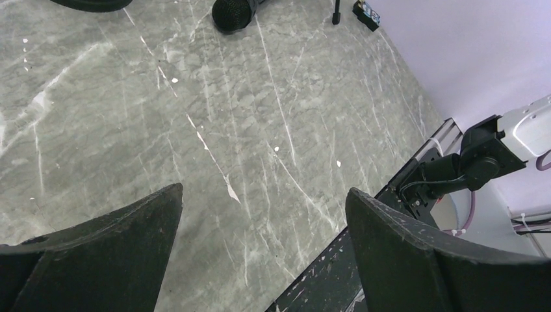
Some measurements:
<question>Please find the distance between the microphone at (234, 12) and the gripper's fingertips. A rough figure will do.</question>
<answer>Approximately 28 cm</answer>
